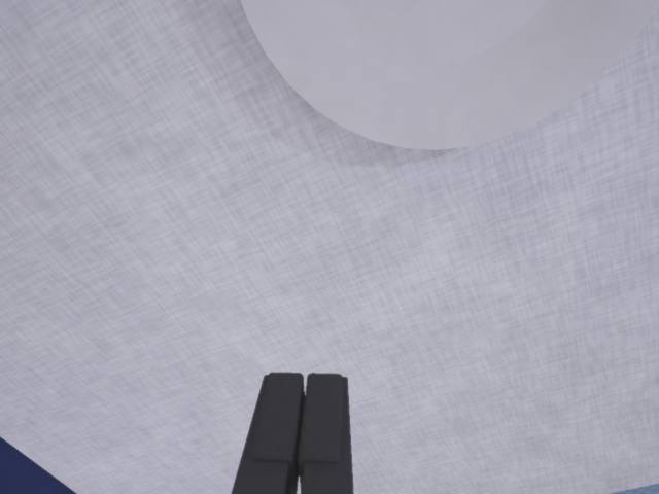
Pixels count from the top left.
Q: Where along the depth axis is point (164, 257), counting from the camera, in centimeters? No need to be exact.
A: approximately 37 centimeters
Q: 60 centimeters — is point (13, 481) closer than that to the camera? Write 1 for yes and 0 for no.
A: 0
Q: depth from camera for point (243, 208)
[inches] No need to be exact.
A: approximately 13 inches
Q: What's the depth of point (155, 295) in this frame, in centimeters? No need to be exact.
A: approximately 39 centimeters
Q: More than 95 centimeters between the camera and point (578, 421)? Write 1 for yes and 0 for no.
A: 0
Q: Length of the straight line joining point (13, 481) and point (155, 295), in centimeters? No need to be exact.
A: approximately 69 centimeters
